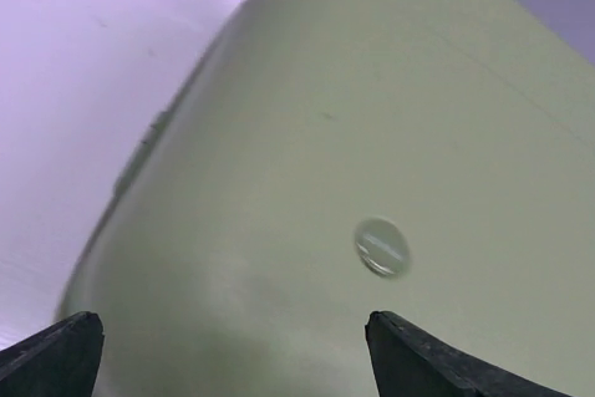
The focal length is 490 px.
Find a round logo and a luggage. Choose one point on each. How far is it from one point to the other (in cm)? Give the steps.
Round logo: pixel (382, 247), depth: about 23.2 cm
Luggage: pixel (350, 112), depth: about 25.0 cm
Difference across the image: about 7.1 cm
Depth difference = 25.0 - 23.2 = 1.8 cm
Distance = sqrt(difference across the image^2 + depth difference^2) = sqrt(7.1^2 + 1.8^2) = 7.3 cm
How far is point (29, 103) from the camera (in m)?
0.41
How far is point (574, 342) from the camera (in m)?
0.26
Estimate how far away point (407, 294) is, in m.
0.23
